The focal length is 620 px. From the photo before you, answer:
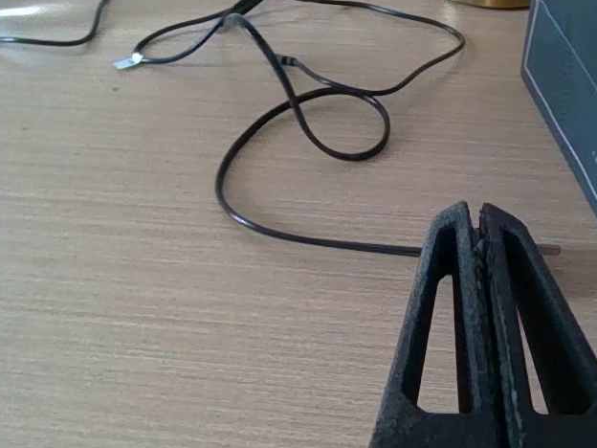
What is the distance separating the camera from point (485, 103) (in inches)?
15.27

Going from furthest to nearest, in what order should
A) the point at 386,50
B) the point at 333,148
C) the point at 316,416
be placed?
the point at 386,50, the point at 333,148, the point at 316,416

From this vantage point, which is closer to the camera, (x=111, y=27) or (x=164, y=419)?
(x=164, y=419)

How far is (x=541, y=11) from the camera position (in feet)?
1.135

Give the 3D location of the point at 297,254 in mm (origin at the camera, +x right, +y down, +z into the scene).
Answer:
(0, 15, 318)

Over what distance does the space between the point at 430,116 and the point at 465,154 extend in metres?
0.043

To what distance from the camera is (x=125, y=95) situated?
0.440 metres

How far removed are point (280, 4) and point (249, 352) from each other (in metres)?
0.330

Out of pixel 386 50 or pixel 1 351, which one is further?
pixel 386 50

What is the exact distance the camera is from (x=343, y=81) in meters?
0.424

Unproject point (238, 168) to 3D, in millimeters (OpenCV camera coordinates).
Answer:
(-33, -32, 372)

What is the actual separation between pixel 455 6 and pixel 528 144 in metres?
0.182

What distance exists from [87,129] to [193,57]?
0.094m

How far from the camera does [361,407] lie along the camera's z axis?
25.0cm

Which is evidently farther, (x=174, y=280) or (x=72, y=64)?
(x=72, y=64)

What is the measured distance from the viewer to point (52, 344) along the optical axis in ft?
0.982

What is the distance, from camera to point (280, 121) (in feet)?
1.314

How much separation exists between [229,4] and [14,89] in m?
0.170

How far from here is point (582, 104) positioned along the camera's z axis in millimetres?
305

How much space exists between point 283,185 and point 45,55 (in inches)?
9.26

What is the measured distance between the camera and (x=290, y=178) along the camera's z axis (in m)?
0.360

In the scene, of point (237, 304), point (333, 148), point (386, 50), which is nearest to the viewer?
point (237, 304)

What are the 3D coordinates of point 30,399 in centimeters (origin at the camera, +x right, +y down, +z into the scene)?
(-10.9, 7.4, 28.0)
